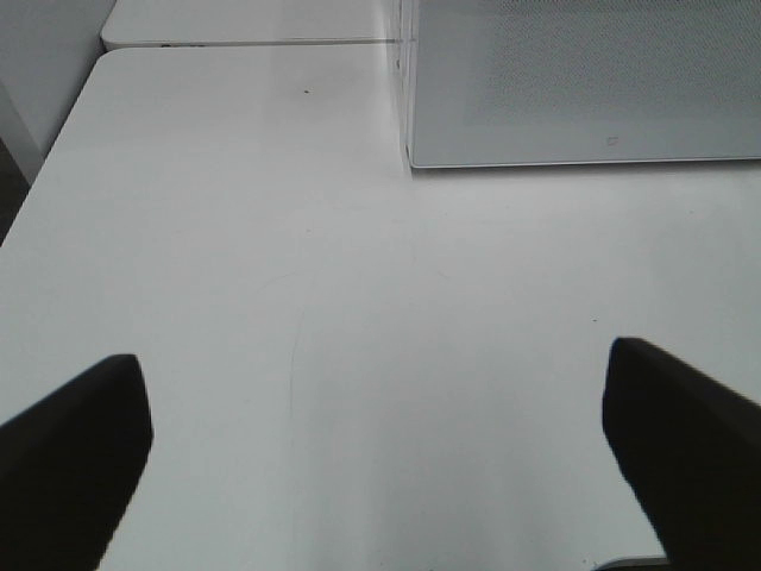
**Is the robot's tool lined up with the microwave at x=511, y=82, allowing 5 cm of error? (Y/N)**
N

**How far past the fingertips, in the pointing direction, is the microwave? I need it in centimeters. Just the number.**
37.4

